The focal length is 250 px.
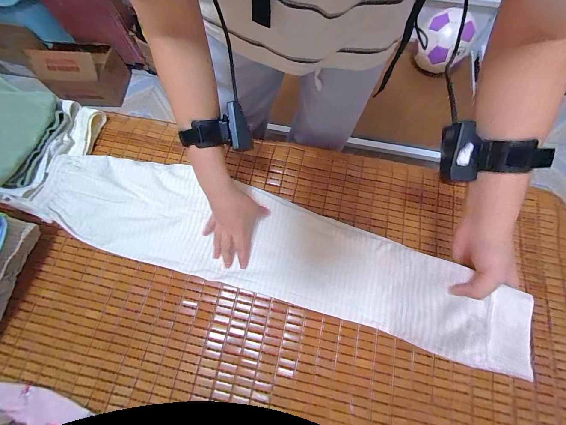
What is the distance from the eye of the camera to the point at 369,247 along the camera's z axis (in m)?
0.444

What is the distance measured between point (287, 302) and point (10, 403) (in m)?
0.470

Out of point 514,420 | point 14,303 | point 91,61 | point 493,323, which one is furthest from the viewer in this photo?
point 91,61

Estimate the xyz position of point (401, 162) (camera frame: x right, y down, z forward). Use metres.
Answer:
(0.259, -0.108, 0.539)

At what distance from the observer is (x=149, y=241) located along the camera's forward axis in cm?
47.4

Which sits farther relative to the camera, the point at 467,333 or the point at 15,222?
the point at 15,222

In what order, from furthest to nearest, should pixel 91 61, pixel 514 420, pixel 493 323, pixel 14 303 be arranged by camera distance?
1. pixel 91 61
2. pixel 14 303
3. pixel 514 420
4. pixel 493 323

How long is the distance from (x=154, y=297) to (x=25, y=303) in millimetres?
233

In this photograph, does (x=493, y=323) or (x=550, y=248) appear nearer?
(x=493, y=323)

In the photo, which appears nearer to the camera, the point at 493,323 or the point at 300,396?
the point at 493,323

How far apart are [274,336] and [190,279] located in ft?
0.610

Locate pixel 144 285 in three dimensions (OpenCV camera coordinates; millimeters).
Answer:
(-258, 137, 462)

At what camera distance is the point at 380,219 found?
500 millimetres

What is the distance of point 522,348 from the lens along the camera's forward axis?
254 millimetres

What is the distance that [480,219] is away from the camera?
0.993 feet

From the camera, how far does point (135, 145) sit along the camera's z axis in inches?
21.80

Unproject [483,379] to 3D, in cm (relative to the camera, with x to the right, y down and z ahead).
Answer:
(33.7, 28.0, 41.5)

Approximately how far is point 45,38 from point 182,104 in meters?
1.418

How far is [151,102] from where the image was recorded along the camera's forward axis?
4.158ft

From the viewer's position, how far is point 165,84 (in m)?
0.315

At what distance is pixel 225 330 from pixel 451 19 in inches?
49.22

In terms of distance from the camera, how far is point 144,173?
0.503 meters

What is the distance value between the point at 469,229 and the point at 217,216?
0.361m
